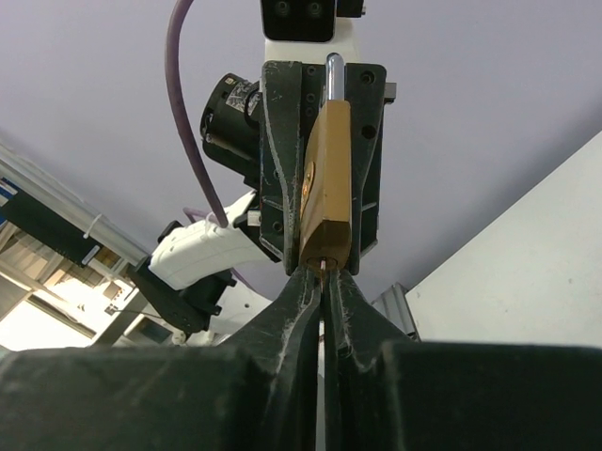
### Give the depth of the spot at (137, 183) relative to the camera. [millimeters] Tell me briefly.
The spot at (137, 183) appears at a camera distance of 767 millimeters.

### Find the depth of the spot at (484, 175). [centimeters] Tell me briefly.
Seen from the camera, the spot at (484, 175) lies at a depth of 74.7 centimeters.

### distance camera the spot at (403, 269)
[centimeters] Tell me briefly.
The camera sees the spot at (403, 269) at a depth of 84.4 centimeters.

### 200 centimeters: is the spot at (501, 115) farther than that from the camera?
No

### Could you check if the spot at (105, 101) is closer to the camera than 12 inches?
No

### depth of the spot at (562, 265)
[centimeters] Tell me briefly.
The z-distance from the camera to the spot at (562, 265) is 55.9 centimeters.

